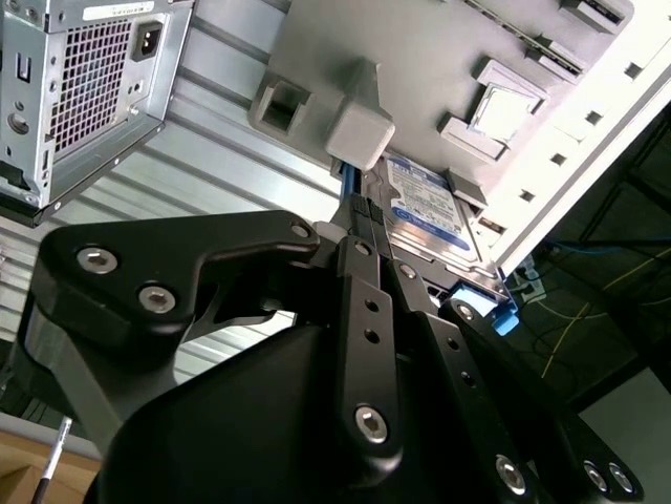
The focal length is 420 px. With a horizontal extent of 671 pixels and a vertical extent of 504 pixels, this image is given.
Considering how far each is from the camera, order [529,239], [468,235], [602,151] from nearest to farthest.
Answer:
[468,235], [602,151], [529,239]

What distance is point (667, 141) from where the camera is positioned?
1.101 metres

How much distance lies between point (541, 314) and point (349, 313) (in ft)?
5.168

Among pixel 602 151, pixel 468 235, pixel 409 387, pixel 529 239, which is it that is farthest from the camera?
pixel 529 239

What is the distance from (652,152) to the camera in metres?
1.121

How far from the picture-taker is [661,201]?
1059mm

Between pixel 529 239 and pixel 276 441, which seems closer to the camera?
pixel 276 441

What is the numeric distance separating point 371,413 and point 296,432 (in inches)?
0.49

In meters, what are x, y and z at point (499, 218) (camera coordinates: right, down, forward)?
(0.155, -0.029, 0.389)

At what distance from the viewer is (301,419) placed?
0.069 metres

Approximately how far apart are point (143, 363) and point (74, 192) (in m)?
0.216

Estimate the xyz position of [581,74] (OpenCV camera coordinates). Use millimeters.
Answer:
(172, -123, 286)

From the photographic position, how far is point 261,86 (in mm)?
331

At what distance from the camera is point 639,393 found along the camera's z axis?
5.099 feet

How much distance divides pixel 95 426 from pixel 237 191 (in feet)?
1.104

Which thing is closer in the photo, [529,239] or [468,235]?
[468,235]

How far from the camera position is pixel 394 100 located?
1.075 ft

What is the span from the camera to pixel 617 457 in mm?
87

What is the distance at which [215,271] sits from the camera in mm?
91

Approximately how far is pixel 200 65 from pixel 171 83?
0.027m

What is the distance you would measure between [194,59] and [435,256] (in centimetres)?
24.5

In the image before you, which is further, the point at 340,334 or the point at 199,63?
the point at 199,63

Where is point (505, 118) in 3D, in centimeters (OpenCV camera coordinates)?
(13.2, -10.2, 31.8)
